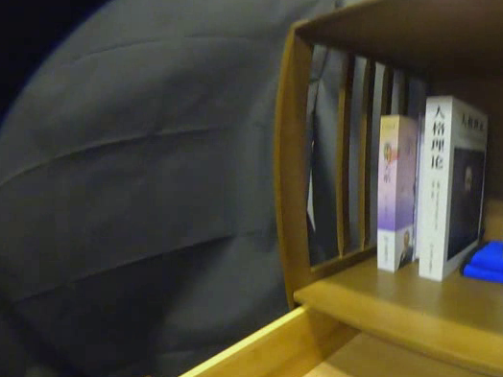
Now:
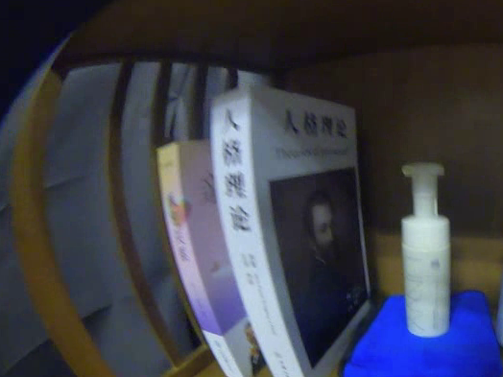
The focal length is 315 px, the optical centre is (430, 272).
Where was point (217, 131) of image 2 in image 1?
[430, 116]
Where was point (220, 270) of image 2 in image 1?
[404, 192]
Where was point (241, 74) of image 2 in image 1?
[411, 78]
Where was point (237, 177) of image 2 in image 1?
[440, 141]
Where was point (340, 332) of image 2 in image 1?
[463, 248]
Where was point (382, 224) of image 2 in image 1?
[493, 192]
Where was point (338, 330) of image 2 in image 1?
[462, 247]
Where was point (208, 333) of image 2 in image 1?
[383, 231]
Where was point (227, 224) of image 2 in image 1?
[426, 165]
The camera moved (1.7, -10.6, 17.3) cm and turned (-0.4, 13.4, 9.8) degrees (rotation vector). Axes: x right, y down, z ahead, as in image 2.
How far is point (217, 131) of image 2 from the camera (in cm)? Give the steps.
Match in image 1: (430, 116)
Lens distortion: too large to triangulate
Estimated depth: about 14.4 cm
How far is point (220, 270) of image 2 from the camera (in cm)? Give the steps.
Match in image 1: (404, 192)
Lens distortion: too large to triangulate
Estimated depth: about 20.8 cm
